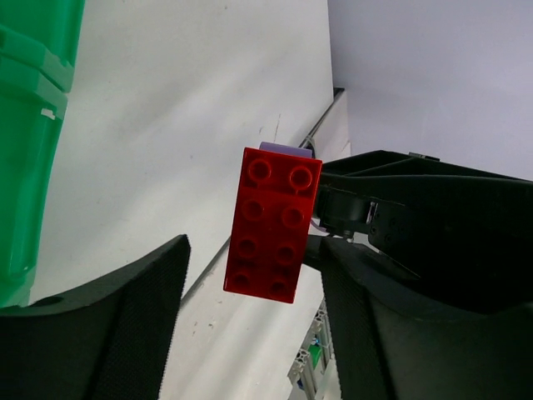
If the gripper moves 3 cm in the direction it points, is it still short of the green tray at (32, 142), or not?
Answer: yes
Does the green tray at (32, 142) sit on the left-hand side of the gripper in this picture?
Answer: yes
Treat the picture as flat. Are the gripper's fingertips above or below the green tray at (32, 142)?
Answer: below
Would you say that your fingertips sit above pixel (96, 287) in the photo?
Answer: yes
